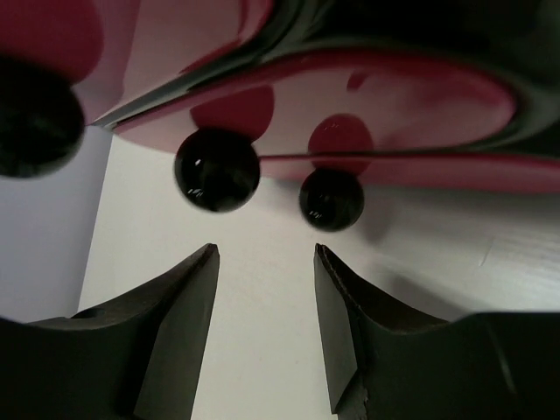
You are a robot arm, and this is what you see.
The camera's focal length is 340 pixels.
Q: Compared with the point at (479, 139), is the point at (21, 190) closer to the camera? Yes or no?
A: No
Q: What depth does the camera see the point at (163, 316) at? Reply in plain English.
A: The point at (163, 316) sits about 0.080 metres away.
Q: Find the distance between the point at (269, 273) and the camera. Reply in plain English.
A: Depth: 0.238 metres.
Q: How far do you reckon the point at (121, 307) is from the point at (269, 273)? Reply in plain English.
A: About 0.162 metres, straight-line.
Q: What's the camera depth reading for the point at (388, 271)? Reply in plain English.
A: It's roughly 0.166 metres from the lens.
